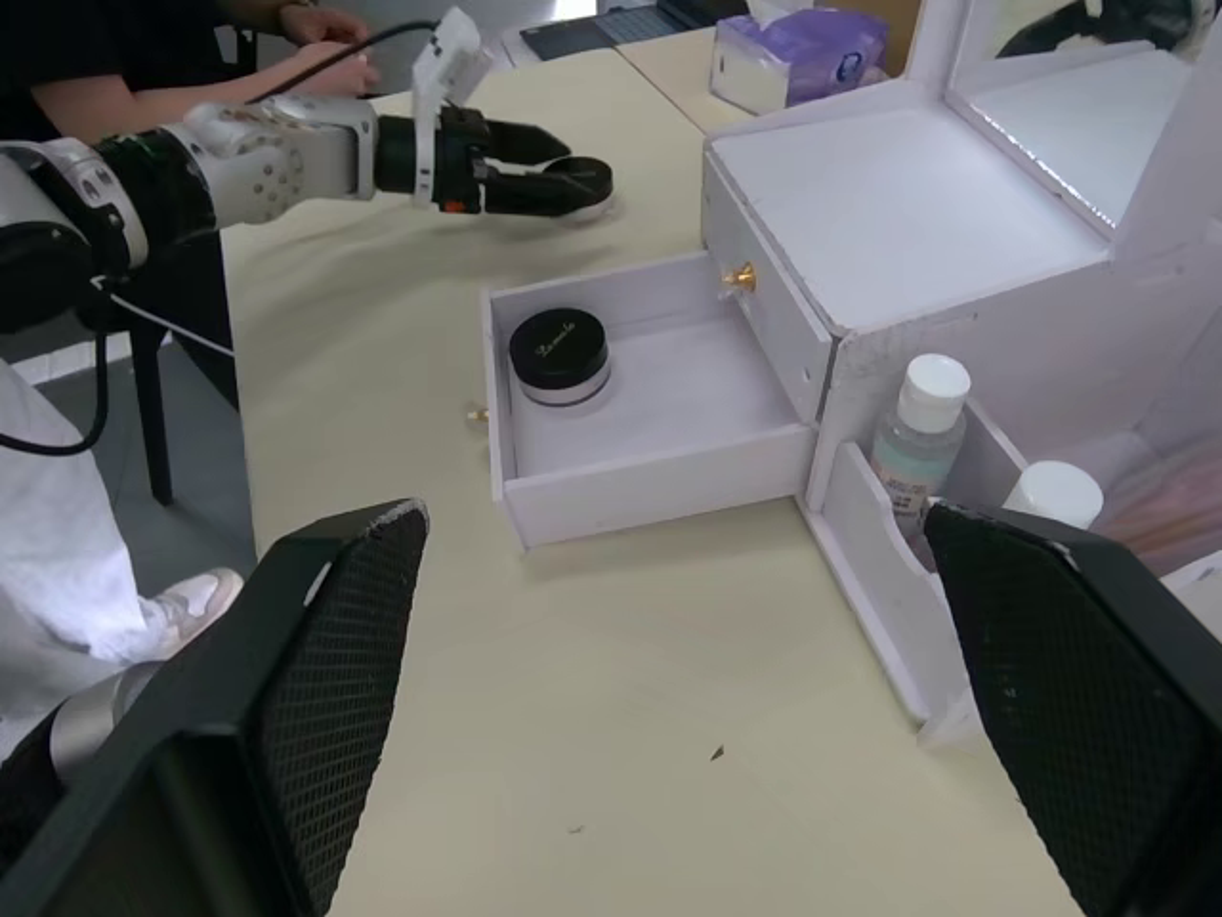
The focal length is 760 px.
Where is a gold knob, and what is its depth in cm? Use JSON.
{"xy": [739, 277], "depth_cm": 34.3}
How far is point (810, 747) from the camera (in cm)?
29.3
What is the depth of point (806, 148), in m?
0.358
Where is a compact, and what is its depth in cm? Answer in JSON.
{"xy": [558, 348], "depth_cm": 39.6}
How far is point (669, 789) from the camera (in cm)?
28.4
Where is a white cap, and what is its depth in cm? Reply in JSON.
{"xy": [936, 390], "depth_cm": 26.1}
